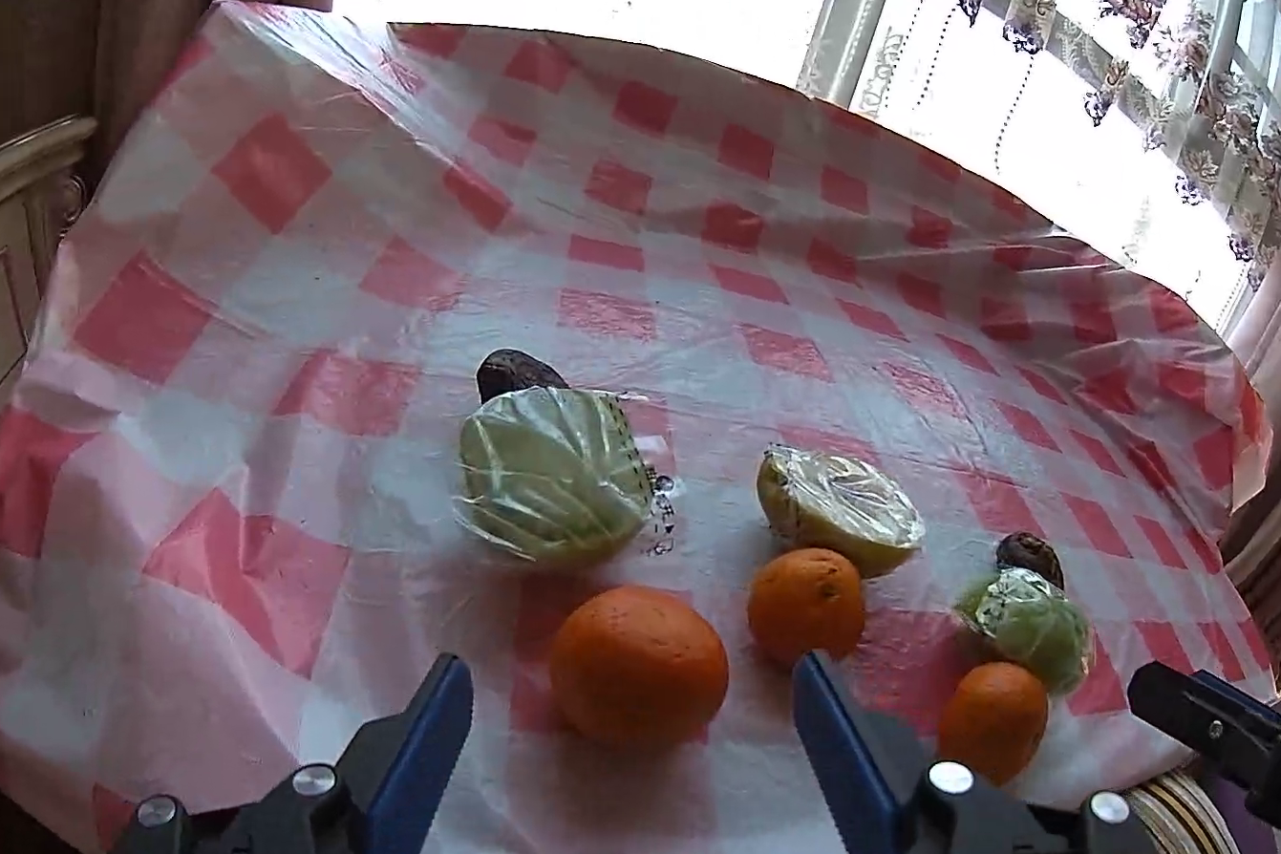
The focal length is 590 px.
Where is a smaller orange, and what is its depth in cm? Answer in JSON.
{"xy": [805, 605], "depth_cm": 16.4}
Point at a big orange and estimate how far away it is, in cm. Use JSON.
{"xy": [640, 664], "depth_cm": 13.3}
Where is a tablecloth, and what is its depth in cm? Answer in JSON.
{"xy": [275, 203], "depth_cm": 23.5}
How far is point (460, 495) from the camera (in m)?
0.16
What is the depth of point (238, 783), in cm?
9.4
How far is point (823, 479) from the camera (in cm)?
20.3
